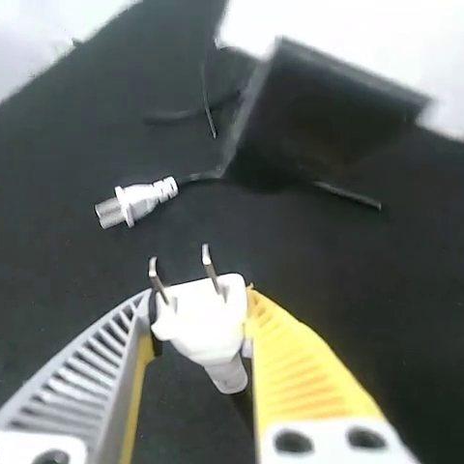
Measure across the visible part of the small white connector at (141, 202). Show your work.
Physical size ≈ 5.0 cm
Edges: (96, 212), (172, 197)
Size in the image = √((172 - 96)² + (212 - 197)²) = 77 px
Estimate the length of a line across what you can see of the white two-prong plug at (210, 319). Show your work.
Physical size ≈ 2.2 cm
Edges: (155, 321), (245, 318)
Size in the image = √((245 - 155)² + (321 - 318)²) = 90 px
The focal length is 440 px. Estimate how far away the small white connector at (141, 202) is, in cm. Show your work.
Depth = focal length · physical size / size in the image = 440 · 5.0 / 77 = 28.6 cm
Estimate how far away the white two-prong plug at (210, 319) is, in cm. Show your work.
Depth = focal length · physical size / size in the image = 440 · 2.2 / 90 = 10.8 cm
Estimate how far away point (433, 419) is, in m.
0.170
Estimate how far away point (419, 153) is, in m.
0.255
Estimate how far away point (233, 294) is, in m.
0.114
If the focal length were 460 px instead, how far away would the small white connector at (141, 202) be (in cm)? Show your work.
Depth = focal length · physical size / size in the image = 460 · 5.0 / 77 = 29.9 cm
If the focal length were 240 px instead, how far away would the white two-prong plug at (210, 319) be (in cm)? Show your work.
Depth = focal length · physical size / size in the image = 240 · 2.2 / 90 = 5.9 cm
